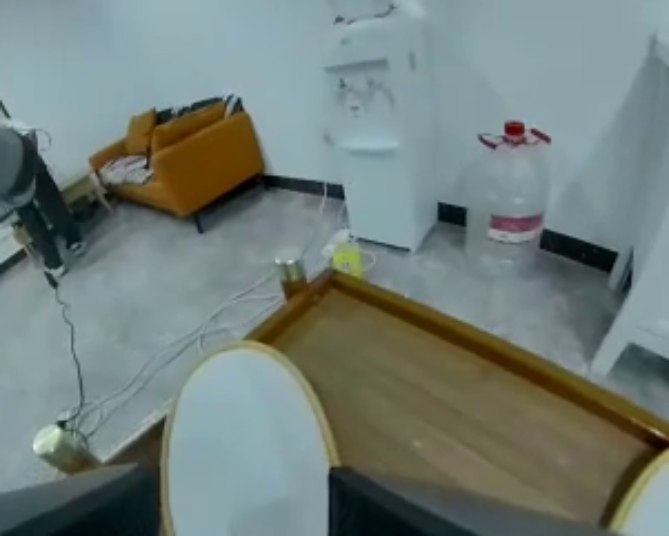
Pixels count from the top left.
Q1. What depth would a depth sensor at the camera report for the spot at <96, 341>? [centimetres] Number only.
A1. 130

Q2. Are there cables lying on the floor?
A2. Yes, several pale ones and a dark one.

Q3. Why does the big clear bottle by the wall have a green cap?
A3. Its cap is red, not green.

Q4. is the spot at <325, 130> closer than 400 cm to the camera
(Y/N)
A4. Y

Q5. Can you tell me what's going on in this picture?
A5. It shows a tilted view of a room with a white water dispenser, a large clear bottle, an orange-brown sofa, a person at the left edge and a wooden surface with a raised rim in the foreground.

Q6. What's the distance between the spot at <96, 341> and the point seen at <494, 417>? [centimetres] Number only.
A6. 166

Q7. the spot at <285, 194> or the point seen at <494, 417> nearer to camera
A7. point seen at <494, 417>

